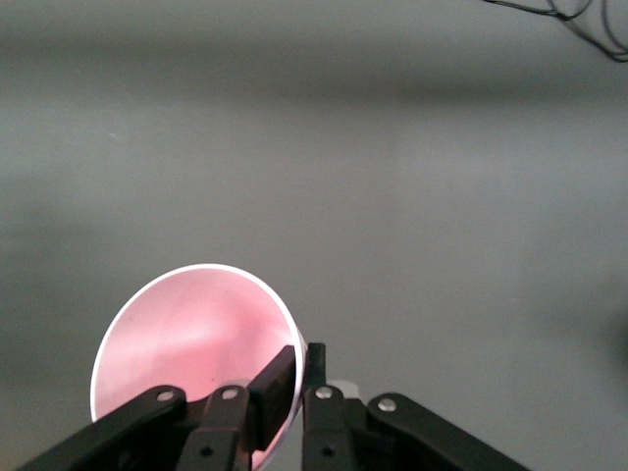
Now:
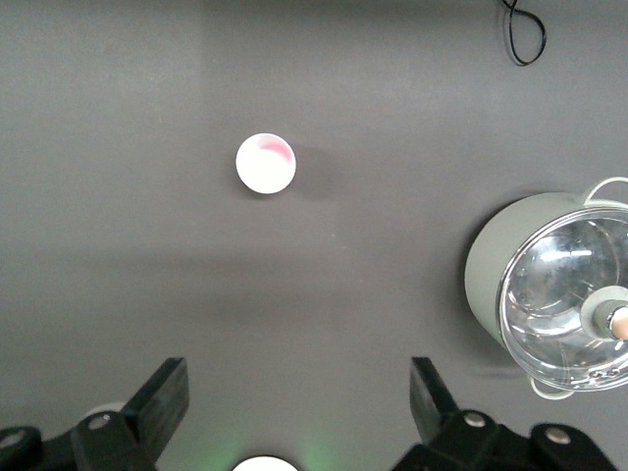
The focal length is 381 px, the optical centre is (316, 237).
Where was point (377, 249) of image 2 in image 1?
[556, 311]
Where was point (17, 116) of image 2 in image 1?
[220, 198]
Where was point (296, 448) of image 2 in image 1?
out of view
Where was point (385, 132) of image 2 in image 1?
[566, 203]
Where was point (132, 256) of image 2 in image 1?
[319, 325]
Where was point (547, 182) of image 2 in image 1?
out of view
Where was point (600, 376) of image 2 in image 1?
out of view
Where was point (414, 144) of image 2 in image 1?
[594, 212]
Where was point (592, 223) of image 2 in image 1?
out of view
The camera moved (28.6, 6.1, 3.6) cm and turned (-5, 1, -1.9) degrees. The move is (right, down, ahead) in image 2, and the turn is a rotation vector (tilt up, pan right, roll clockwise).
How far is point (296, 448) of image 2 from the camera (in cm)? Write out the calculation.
In image 1: out of view, so can't triangulate
Estimated depth ≈ 69.0 cm
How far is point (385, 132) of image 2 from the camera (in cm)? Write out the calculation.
In image 1: (566, 203)
Lens distortion: small
Without the rotation = (566, 203) rotated by (5, -1, 1.9) degrees = (561, 178)
Parallax in x = 561 − 385 = 176 px
Pixels from centre = 561 − 316 = 245 px
Depth = (focal length × move right − pixels from centre × move ahead) / parallax = (381 × 28.6 − 245 × 3.6) / 176 = (10896.6 − 882) / 176 = 10014.6 / 176 = 56.9 cm
